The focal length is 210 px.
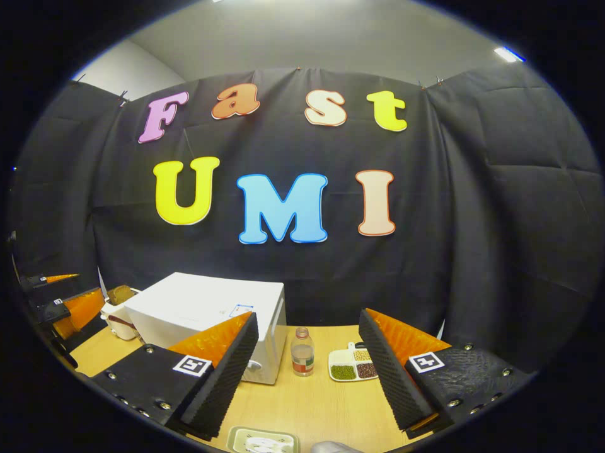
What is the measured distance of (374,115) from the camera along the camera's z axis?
30.48 inches

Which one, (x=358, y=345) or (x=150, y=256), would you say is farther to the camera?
(x=150, y=256)

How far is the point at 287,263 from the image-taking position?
2.639 feet

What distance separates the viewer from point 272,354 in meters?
0.390

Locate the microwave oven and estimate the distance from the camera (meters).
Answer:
[205, 308], 0.408 meters

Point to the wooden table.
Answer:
[305, 402]

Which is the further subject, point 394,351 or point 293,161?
point 293,161

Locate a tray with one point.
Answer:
(262, 440)

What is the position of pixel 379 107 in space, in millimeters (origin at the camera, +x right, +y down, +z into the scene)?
(372, -666, 772)

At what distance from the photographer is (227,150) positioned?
29.70 inches

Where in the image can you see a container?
(116, 311)

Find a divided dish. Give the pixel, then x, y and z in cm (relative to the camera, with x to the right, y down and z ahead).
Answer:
(351, 366), at (14.7, 47.8, 45.5)

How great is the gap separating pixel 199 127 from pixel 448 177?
1168mm

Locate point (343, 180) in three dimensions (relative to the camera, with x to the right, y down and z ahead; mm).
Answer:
(167, -212, 791)

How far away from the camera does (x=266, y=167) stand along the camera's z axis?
0.773 metres

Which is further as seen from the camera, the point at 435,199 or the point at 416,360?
the point at 435,199

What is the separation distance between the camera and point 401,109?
77.5 cm

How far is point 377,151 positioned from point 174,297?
0.964 metres

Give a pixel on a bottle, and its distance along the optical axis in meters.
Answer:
[301,360], 0.413 meters

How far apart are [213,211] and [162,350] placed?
2.570 feet

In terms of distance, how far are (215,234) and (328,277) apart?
0.510m

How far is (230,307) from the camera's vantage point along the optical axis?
1.398 feet

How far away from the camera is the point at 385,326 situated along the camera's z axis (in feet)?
0.350
